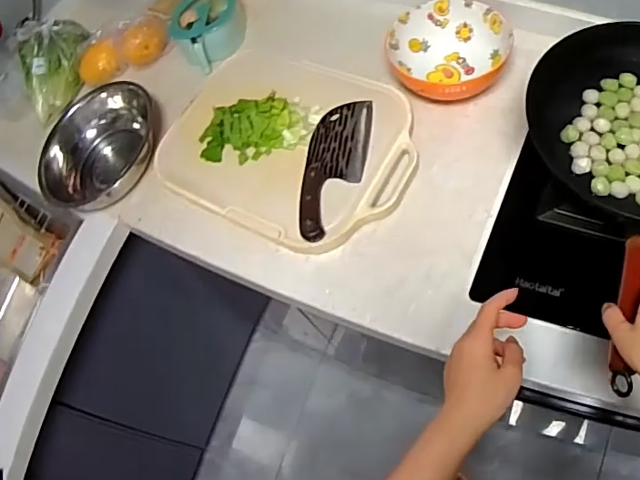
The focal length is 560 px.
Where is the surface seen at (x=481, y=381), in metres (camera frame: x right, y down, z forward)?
(0.133, 0.124, 0.459)

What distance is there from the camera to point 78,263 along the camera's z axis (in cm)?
96.2

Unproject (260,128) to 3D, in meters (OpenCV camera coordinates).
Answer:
(-0.100, -0.175, 0.898)

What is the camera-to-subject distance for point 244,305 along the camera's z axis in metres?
1.547

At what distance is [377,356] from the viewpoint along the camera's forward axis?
154.6 centimetres

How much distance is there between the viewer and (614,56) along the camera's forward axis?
0.681 m

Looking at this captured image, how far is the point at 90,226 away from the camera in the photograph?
0.995 metres

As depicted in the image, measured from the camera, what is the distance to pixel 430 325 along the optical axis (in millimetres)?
735

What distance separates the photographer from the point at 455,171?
32.48 inches

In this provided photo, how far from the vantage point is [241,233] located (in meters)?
0.873

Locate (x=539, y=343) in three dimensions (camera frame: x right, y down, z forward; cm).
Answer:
(27.6, 13.7, 67.4)

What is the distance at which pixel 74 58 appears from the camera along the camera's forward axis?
114.2cm
